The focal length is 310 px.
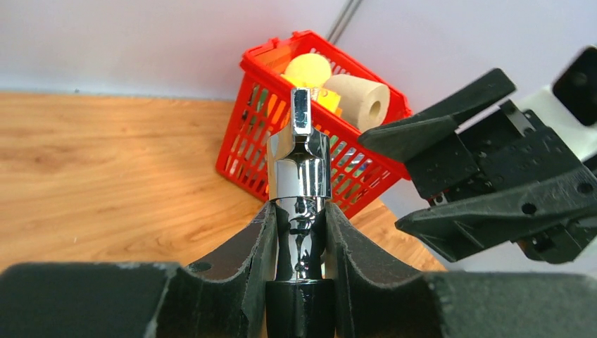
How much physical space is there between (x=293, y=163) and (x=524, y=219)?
0.16 metres

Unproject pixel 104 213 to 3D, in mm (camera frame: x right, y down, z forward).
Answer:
(-271, 56, 410)

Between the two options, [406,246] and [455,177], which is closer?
[455,177]

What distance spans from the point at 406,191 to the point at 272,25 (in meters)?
0.57

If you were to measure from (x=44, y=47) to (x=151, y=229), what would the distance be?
353mm

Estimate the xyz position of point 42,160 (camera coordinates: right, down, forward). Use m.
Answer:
(-0.362, -0.015, 0.417)

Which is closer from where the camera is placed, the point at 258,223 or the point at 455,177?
the point at 258,223

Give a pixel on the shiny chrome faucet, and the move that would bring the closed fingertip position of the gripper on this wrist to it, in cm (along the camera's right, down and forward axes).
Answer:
(301, 165), offset (0.1, -2.0, -2.6)

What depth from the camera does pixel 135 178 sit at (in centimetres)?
47.6

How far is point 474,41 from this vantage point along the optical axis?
71.7 centimetres

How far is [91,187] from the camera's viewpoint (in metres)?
0.43

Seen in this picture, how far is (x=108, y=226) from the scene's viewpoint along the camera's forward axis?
1.307 ft

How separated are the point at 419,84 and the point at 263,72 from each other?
53.2 centimetres

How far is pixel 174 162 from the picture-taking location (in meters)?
0.55

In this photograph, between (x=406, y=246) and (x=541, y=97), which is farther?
(x=406, y=246)

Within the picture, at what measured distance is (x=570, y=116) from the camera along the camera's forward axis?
0.691 ft

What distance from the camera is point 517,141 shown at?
0.21 m

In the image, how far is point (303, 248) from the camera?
0.12 metres
